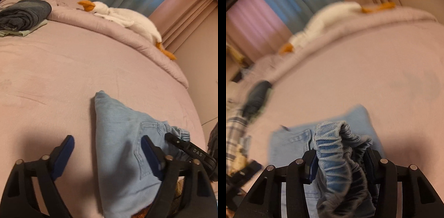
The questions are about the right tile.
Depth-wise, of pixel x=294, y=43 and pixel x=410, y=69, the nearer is pixel x=410, y=69.
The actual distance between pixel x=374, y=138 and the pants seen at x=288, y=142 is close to sixteen centimetres.
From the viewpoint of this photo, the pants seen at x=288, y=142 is eighteen centimetres away.
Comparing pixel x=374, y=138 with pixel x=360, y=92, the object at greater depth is pixel x=360, y=92.
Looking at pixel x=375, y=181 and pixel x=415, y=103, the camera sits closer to pixel x=375, y=181.
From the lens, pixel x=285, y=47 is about fifty-nine centimetres away.
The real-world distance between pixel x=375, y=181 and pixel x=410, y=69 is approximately twenty centimetres.
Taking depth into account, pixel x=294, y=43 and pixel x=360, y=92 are sixty-nine centimetres apart.
